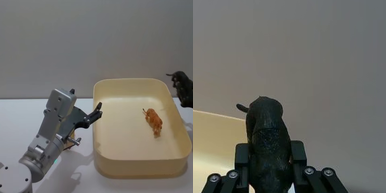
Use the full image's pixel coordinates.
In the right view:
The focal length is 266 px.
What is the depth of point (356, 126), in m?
0.326
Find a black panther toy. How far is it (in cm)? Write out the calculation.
Pixel: (265, 125)
Edges: (250, 154), (290, 148)
Size in pixels = √((290 - 250)² + (154 - 148)²) = 40 px
Real size ≈ 2.5 cm
Depth = focal length × real size / size in pixels = 266 × 2.5 / 40 = 16.6 cm
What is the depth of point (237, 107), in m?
0.354
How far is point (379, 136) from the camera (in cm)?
32.4
